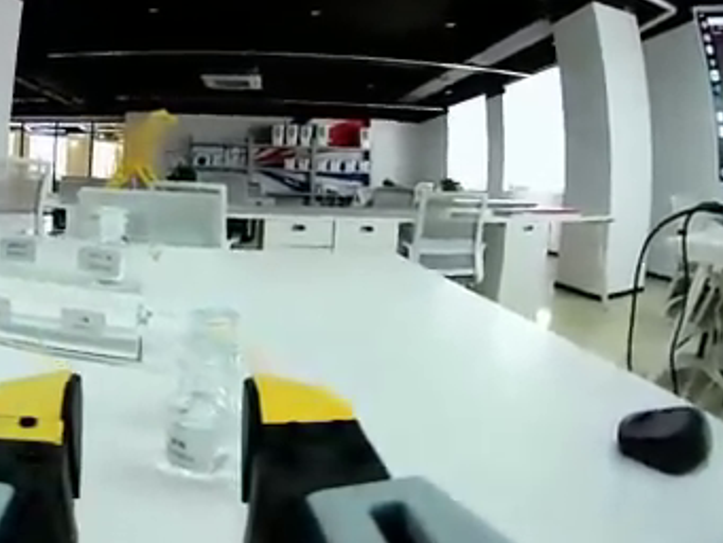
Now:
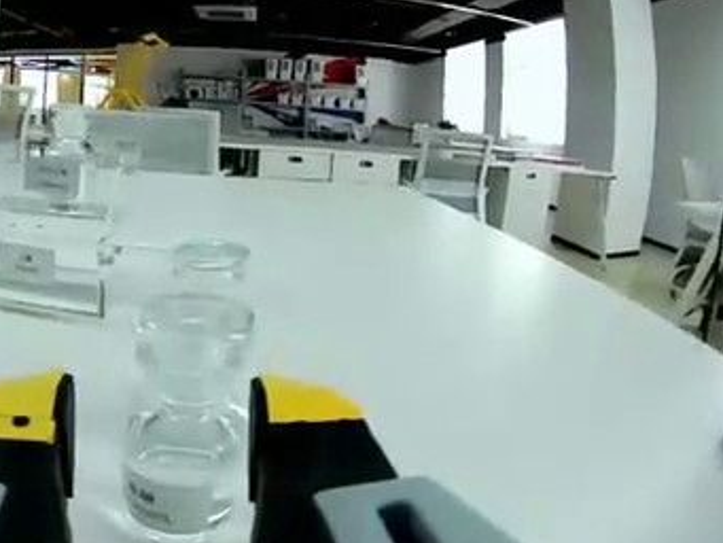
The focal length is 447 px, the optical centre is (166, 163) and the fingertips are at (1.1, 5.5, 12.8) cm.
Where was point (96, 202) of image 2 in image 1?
[128, 278]
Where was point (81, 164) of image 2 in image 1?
[123, 253]
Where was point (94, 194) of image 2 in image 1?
[127, 272]
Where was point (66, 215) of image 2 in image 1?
[107, 288]
